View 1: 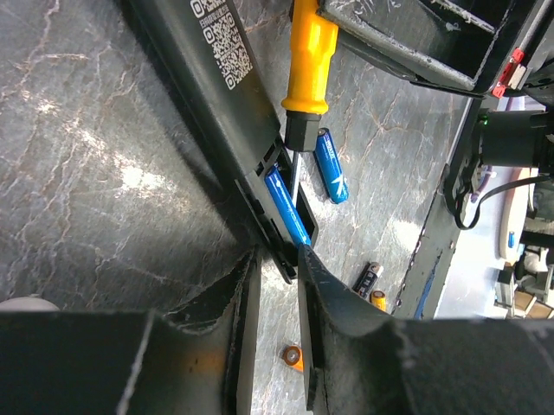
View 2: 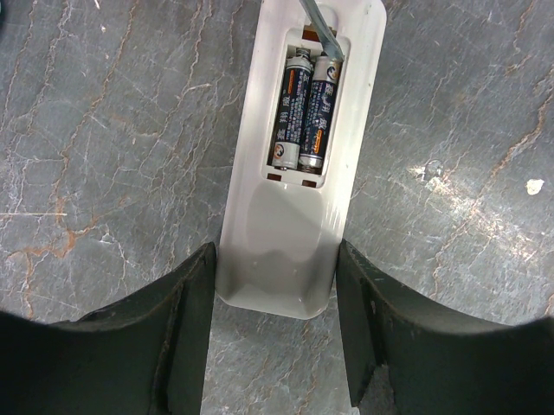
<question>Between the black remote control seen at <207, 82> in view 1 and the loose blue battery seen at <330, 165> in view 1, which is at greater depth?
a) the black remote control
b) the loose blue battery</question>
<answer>b)</answer>
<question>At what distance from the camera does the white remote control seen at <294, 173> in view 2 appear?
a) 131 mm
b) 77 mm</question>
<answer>a)</answer>
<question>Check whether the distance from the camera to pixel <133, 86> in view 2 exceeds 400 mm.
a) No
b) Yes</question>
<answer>a)</answer>
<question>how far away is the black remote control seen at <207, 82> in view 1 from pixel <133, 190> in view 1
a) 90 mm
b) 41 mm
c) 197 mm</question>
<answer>b)</answer>
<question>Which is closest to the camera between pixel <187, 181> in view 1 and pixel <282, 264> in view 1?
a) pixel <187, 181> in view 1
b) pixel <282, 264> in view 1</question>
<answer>a)</answer>
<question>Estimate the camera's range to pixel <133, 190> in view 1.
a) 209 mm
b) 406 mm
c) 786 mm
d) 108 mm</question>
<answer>d)</answer>
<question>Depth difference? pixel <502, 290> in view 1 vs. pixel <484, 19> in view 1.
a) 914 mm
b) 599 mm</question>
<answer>b)</answer>
